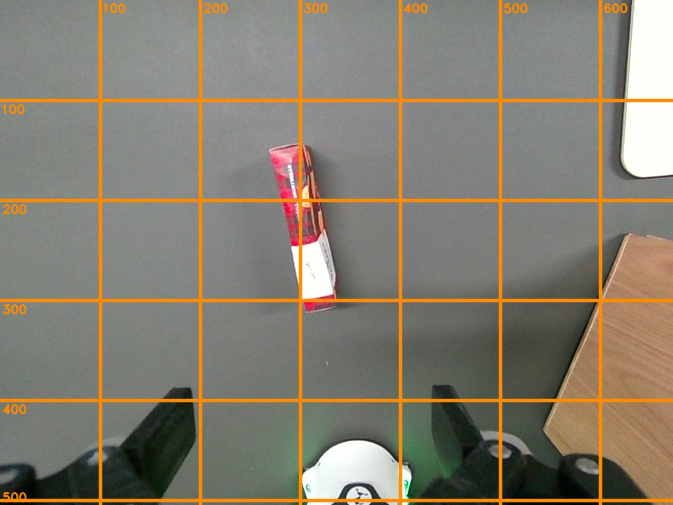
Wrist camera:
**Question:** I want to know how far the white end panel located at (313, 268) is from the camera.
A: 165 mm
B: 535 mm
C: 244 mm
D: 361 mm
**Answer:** B

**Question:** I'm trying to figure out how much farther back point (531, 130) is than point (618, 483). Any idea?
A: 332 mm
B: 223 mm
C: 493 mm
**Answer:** C

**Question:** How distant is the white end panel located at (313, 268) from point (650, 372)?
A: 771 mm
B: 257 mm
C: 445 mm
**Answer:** C

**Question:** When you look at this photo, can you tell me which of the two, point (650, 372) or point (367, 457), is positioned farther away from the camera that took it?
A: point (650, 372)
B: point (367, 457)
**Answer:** B

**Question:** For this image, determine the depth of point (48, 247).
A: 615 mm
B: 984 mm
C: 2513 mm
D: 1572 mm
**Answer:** A

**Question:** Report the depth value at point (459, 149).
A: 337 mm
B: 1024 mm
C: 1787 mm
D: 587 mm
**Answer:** D

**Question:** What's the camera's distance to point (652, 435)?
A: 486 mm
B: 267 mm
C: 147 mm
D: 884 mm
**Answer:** A

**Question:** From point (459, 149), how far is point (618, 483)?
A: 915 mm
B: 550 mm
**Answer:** B

